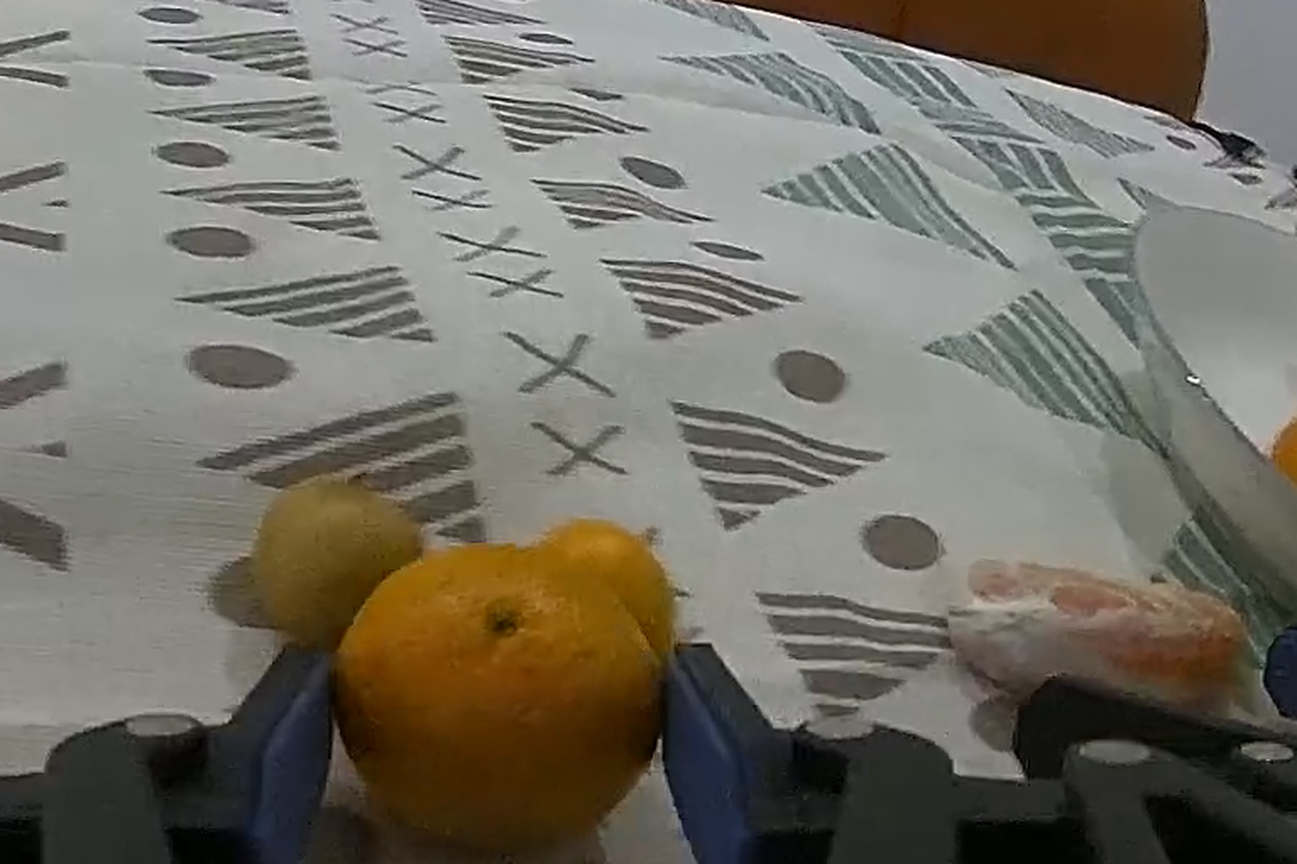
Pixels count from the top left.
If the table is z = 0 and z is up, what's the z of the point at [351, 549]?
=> 18 millimeters
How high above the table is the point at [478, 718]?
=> 35 millimeters
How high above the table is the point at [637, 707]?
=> 36 millimeters
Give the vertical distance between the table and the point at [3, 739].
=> 0 millimeters
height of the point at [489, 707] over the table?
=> 36 millimeters
